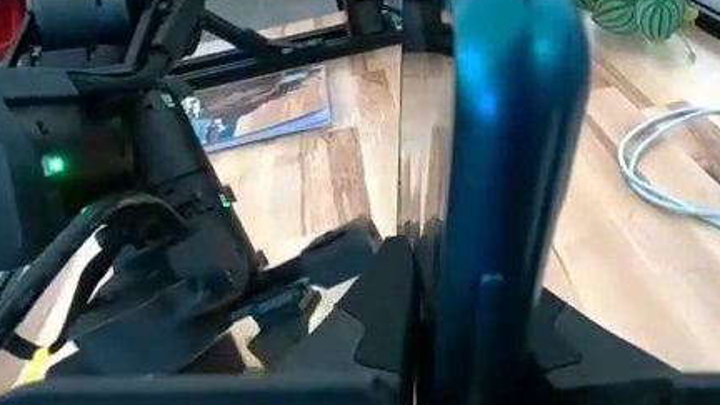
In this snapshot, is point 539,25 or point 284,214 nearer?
point 539,25

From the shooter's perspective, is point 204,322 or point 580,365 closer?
point 580,365

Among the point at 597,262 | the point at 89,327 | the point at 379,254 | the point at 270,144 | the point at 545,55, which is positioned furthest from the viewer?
the point at 270,144

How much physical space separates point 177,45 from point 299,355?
21.5 cm

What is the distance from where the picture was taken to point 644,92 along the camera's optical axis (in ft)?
1.651

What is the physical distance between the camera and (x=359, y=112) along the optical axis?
59.3cm

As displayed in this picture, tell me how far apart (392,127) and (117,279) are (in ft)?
1.186

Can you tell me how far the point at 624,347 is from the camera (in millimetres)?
63

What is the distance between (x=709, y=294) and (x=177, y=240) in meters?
0.305

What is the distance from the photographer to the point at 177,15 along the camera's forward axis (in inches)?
9.66

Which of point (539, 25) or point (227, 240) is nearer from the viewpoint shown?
point (539, 25)

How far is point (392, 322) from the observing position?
70 millimetres

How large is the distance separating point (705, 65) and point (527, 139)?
589 mm

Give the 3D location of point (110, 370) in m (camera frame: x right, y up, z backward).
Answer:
(-0.101, -0.068, -0.227)

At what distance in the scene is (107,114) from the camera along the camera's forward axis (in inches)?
8.89

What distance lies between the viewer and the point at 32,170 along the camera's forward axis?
194mm

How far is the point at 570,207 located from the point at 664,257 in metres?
0.076

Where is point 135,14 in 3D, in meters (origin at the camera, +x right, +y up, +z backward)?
(-0.096, 0.081, -0.233)

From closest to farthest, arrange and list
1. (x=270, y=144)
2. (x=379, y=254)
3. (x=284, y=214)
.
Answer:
(x=379, y=254) < (x=284, y=214) < (x=270, y=144)

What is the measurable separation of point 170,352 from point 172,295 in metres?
0.024

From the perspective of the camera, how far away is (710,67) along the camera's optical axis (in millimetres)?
510

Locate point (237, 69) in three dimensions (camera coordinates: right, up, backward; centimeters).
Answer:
(-16.4, 18.0, -73.0)

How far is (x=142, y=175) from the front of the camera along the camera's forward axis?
238mm
